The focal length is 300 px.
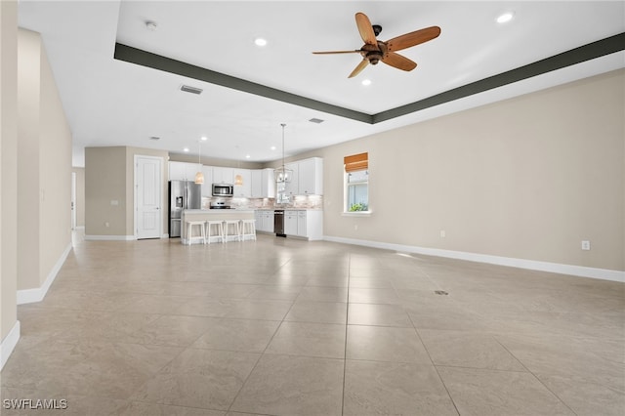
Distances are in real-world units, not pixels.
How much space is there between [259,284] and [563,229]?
4227mm

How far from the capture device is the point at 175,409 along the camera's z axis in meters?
1.32

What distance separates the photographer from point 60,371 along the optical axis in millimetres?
1624

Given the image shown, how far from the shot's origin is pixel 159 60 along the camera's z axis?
12.2ft

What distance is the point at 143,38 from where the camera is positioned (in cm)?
333

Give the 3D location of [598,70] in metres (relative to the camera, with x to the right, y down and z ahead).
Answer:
(3.58, -1.72, 3.71)

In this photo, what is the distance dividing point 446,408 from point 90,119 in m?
7.23

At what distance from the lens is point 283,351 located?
1872 millimetres

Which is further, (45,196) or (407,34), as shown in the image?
(45,196)

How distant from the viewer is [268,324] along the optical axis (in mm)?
2299

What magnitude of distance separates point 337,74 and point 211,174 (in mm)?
7143

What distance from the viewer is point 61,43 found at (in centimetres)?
310

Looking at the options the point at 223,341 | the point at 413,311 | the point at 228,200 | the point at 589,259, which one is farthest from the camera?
the point at 228,200

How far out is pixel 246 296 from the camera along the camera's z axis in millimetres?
3029

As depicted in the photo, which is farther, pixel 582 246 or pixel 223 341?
pixel 582 246

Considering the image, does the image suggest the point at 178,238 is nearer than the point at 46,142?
No

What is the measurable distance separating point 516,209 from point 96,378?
5342 mm

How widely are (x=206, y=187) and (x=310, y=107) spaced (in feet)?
20.1

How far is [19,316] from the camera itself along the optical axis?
7.89 feet

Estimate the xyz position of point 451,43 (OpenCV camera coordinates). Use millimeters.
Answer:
(1592, -1882, 3383)

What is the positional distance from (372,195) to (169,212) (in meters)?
6.11

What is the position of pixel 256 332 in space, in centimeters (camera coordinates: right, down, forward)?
(-41, 91, 215)

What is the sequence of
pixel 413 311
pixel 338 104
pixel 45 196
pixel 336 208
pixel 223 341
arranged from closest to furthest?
pixel 223 341
pixel 413 311
pixel 45 196
pixel 338 104
pixel 336 208
